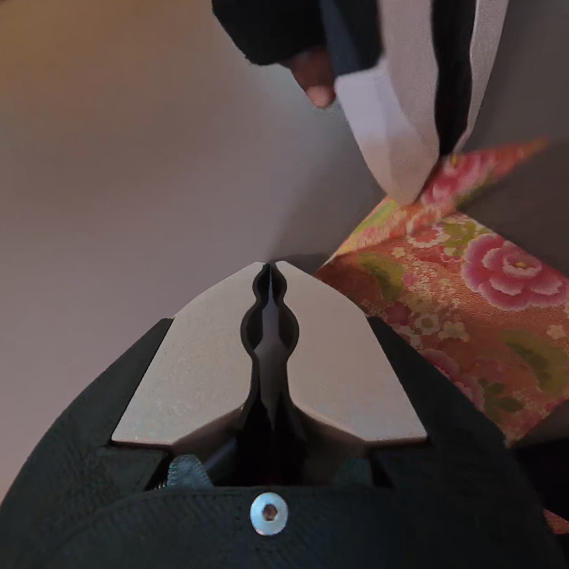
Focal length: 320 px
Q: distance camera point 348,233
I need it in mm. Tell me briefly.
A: Maybe 144 millimetres.
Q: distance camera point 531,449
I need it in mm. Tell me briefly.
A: Maybe 106 millimetres.
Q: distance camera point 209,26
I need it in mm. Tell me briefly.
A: Maybe 201 millimetres.
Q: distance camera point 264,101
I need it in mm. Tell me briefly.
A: Maybe 175 millimetres.
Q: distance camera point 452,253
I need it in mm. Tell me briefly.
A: Maybe 131 millimetres.
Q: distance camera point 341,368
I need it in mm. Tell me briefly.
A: Maybe 79 millimetres.
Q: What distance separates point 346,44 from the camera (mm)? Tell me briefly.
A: Roughly 82 millimetres.
